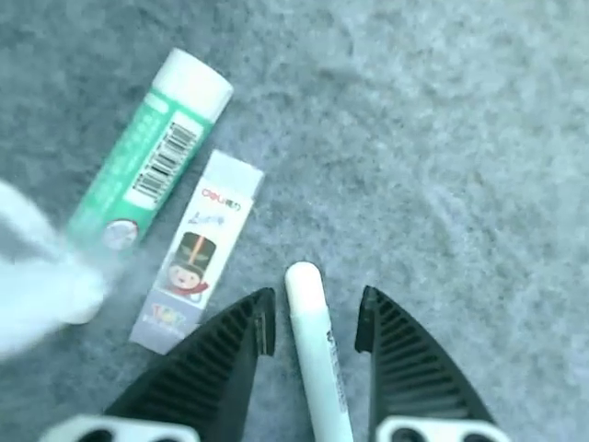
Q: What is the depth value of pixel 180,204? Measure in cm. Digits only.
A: 12.7
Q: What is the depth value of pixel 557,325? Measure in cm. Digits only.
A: 13.7
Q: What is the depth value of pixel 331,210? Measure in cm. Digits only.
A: 13.0
